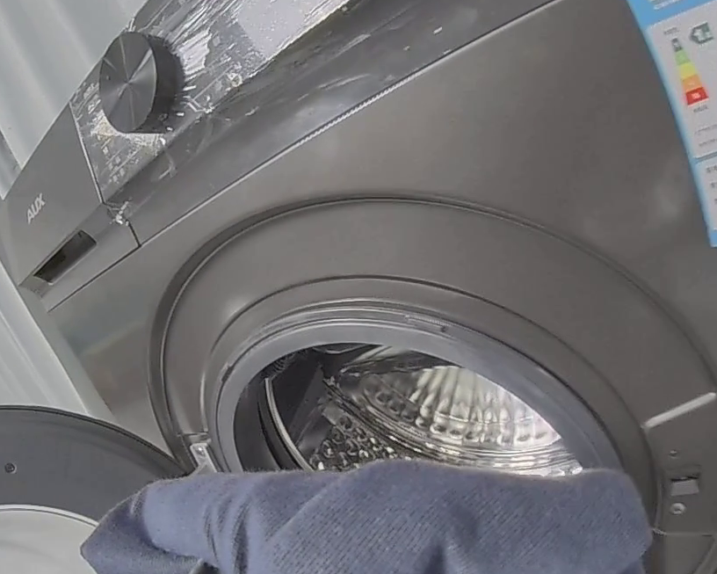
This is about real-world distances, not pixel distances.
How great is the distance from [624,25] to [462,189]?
0.10m

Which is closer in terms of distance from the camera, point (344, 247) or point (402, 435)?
point (344, 247)

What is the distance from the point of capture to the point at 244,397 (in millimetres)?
358

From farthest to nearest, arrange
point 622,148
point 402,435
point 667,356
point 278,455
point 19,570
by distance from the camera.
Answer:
1. point 402,435
2. point 278,455
3. point 19,570
4. point 667,356
5. point 622,148

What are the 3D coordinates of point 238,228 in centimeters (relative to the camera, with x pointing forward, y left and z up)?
(27.0, 7.2, 3.6)

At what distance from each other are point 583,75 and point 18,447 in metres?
0.45

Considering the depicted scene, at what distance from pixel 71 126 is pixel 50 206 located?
0.08m

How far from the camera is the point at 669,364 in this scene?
21.0 cm

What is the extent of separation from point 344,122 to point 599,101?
0.11 metres

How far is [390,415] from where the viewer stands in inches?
26.24

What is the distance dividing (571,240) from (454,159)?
0.208ft

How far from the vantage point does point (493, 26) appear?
0.17m

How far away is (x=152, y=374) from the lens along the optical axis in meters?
0.38

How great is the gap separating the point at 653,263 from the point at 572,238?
0.124 ft

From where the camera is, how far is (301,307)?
0.947 feet

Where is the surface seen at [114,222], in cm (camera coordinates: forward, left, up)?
(29.8, 17.4, 4.9)

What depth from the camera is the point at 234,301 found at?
30.9 cm

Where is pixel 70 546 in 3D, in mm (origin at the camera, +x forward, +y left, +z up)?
(311, 243, -231)

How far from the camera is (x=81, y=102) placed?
27.2cm

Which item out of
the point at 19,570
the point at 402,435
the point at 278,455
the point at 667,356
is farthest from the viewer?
the point at 402,435

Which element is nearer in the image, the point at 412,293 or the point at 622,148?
the point at 622,148

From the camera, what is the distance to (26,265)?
363 mm

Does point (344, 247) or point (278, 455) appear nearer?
point (344, 247)
